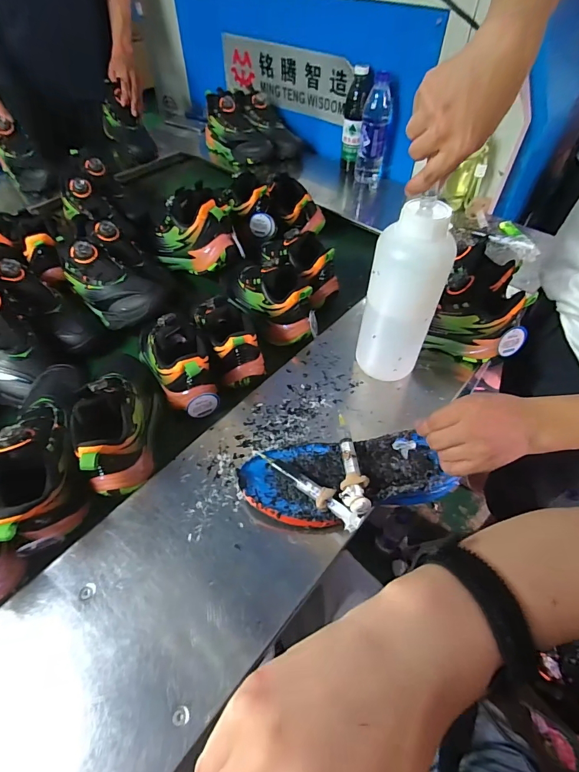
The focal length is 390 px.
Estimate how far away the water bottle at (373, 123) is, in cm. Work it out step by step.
Edges: (383, 72), (367, 186)
True size ≈ 28.3 cm
Size in pixels = √((383 - 367)² + (186 - 72)²) = 115 px
Depth = focal length × true size / size in pixels = 390 × 28.3 / 115 = 96.0 cm
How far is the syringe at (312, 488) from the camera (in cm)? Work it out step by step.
Edges: (254, 453), (368, 511)
True size ≈ 15.1 cm
Size in pixels = √((368 - 254)² + (511 - 453)²) = 128 px
Depth = focal length × true size / size in pixels = 390 × 15.1 / 128 = 46.0 cm
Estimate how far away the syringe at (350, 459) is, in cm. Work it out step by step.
Edges: (342, 416), (357, 517)
True size ≈ 12.2 cm
Size in pixels = √((357 - 342)² + (517 - 416)²) = 102 px
Depth = focal length × true size / size in pixels = 390 × 12.2 / 102 = 46.6 cm
